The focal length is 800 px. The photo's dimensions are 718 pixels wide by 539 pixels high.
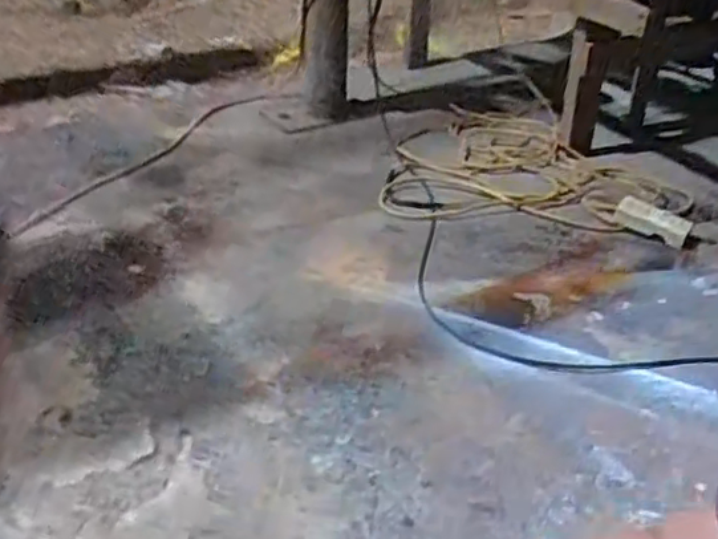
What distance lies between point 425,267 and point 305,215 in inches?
10.72

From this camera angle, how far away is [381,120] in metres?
1.90

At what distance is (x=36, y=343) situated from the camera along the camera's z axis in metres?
1.07

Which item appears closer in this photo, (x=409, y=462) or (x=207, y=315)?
(x=409, y=462)

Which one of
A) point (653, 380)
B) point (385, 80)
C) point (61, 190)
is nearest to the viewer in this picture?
point (653, 380)

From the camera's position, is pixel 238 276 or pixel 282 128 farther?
pixel 282 128

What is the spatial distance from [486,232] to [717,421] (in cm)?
52.9

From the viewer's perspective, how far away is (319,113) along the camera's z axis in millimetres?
1844

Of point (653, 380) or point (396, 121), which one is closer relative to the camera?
point (653, 380)

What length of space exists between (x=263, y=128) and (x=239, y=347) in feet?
2.71

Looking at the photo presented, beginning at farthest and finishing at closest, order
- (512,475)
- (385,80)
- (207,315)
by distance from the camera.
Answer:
(385,80) > (207,315) > (512,475)

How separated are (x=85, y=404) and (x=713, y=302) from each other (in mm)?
919

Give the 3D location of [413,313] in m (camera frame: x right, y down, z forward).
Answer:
(0.079, 0.065, 1.168)

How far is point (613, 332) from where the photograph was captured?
1143 millimetres

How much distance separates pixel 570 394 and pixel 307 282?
1.482 ft

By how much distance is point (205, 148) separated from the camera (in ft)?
5.57

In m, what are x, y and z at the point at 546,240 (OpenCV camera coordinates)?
(0.326, -0.050, 1.392)

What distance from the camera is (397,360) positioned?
3.580 feet

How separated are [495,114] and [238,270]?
831 millimetres

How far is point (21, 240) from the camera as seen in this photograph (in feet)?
4.16

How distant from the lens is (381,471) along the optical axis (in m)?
0.91

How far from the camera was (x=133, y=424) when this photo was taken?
38.54 inches

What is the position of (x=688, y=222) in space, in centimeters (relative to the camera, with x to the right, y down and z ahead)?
(59.2, -8.5, 143.1)
